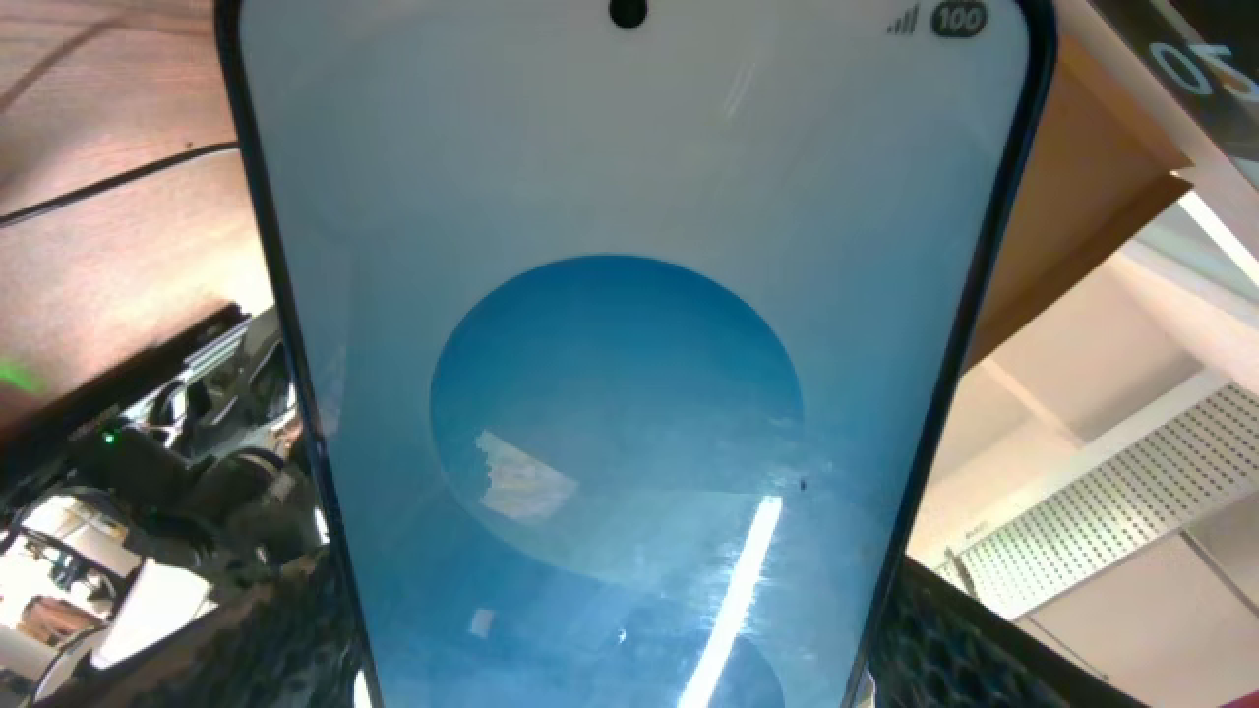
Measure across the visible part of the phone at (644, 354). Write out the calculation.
Real size ≈ 7.7 cm
Edges: (290, 354), (962, 354)
Apparent size = 962 − 290 = 672 px
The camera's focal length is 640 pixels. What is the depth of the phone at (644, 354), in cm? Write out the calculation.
Distance = focal length × real size / apparent size = 640 × 7.7 / 672 = 7.3 cm
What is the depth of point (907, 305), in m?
0.071
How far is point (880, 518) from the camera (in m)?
0.082
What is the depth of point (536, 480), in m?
0.080
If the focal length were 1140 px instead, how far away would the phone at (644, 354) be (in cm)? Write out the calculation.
Distance = focal length × real size / apparent size = 1140 × 7.7 / 672 = 13.1 cm
